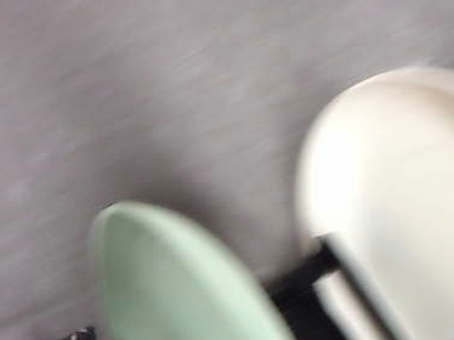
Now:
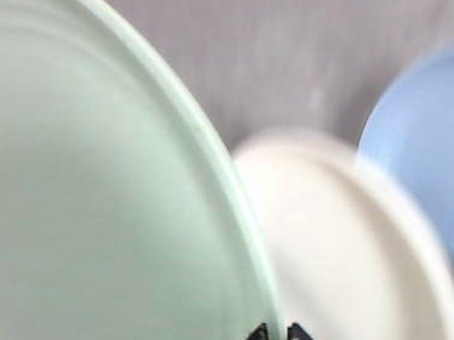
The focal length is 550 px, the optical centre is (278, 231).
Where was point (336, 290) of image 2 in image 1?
[453, 267]
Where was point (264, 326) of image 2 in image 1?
on the gripper
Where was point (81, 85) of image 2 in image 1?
out of view
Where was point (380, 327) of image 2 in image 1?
out of view
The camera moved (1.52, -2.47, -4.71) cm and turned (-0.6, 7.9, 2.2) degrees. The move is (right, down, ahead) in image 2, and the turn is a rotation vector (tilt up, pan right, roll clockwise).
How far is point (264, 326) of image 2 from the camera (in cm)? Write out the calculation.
Same point in image 1: it moves with the camera, so can't triangulate
Depth by eye: about 12.8 cm
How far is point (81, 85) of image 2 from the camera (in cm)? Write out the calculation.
Same point in image 1: out of view, so can't triangulate
Depth by eye: about 14.5 cm
